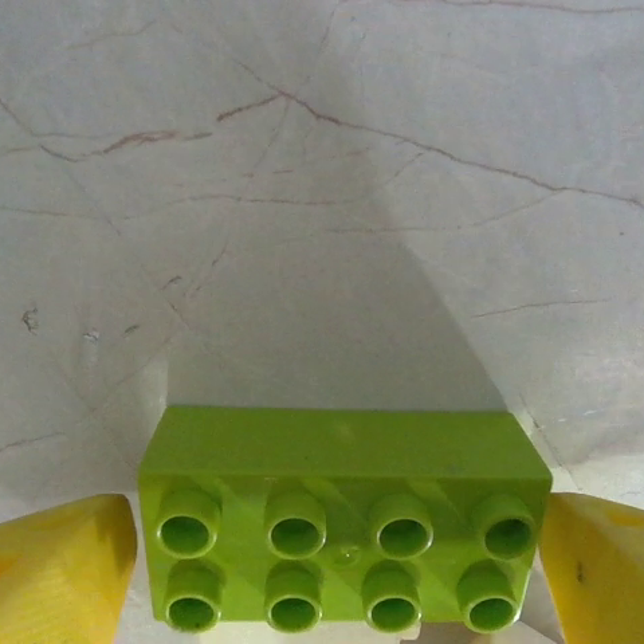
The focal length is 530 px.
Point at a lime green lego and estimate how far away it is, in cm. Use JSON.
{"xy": [293, 519], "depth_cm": 8.2}
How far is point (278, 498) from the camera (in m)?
0.080
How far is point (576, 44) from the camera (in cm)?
7.5
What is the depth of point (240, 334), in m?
0.090
